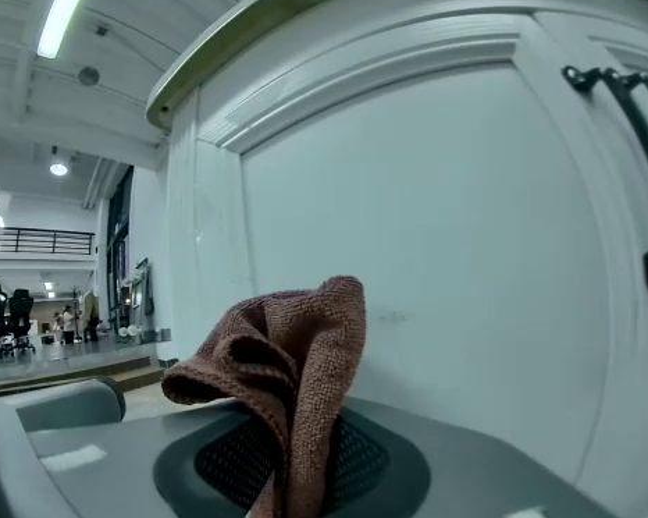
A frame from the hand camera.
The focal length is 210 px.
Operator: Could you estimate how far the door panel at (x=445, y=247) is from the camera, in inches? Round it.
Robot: Looks like 4 in.
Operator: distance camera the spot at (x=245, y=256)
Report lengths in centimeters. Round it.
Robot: I'd estimate 13 cm.
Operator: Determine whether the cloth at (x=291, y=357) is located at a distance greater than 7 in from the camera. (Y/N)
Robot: N
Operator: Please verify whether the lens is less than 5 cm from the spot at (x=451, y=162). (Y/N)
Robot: N
